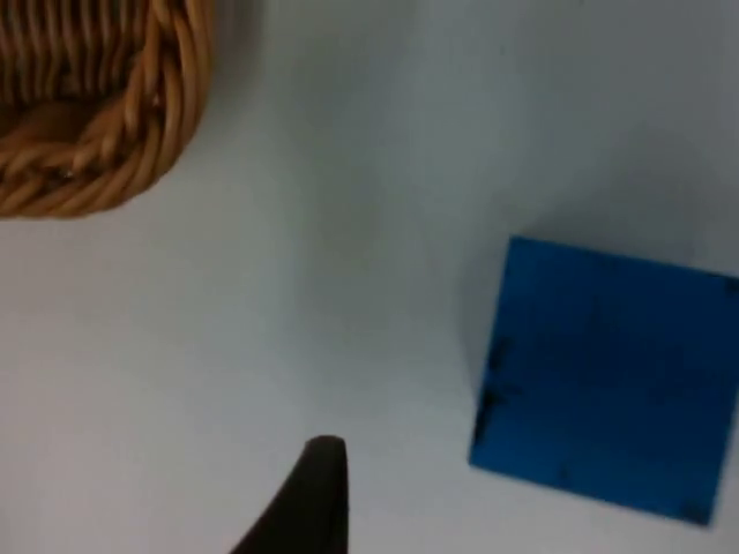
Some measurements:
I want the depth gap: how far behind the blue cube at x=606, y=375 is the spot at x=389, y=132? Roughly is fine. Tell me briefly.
Close to 0.06 metres.

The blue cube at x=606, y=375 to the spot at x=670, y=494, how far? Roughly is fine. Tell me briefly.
~0.03 metres

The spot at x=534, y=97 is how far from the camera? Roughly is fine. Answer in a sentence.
The camera is 0.19 metres from the spot at x=534, y=97.

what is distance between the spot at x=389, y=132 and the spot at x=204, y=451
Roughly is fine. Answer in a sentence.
My estimate is 0.11 metres.

